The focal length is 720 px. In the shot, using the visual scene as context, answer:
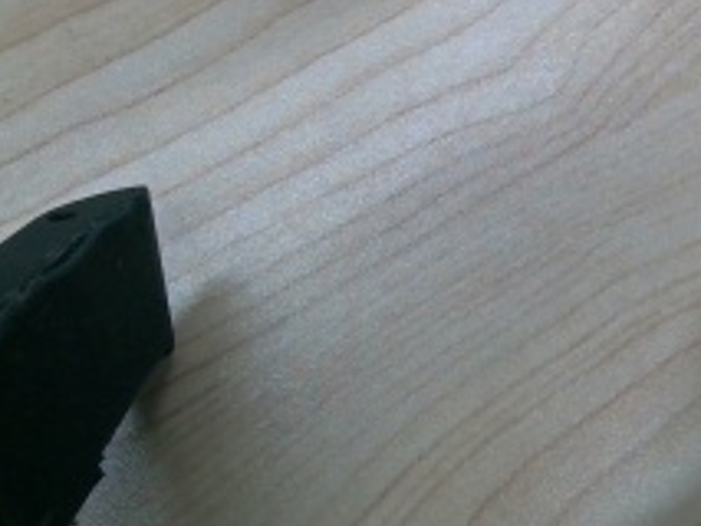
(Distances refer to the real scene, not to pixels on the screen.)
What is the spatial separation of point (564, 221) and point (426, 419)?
0.116ft

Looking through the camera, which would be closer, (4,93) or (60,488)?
(60,488)

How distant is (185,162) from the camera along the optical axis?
0.11 meters

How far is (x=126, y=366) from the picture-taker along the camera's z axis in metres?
0.08

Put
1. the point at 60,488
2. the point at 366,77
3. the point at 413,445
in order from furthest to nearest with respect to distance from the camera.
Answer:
the point at 366,77 > the point at 413,445 > the point at 60,488

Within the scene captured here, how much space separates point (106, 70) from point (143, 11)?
1.2 cm

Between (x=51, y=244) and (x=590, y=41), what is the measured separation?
86 mm

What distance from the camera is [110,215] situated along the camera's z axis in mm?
83

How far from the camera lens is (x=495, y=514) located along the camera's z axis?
9.1cm

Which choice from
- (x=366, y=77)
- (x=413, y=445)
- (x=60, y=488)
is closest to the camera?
(x=60, y=488)

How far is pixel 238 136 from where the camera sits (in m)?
0.11

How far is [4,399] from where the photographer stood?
0.07 metres

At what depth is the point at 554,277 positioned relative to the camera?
3.95 inches

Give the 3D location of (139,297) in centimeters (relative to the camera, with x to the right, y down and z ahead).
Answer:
(-2.4, 0.4, 8.6)

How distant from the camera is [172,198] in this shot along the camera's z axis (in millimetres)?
112

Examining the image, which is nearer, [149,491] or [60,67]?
[149,491]

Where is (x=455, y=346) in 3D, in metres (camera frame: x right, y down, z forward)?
(0.015, 0.012, 0.099)

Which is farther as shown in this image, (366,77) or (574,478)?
(366,77)

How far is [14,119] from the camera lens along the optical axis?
0.394 feet

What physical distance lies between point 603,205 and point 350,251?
0.04 m

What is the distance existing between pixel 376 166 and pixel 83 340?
5.1 cm

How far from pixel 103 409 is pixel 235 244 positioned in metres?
0.04

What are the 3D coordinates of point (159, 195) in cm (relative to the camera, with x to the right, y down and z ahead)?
(-2.8, -1.0, 11.3)
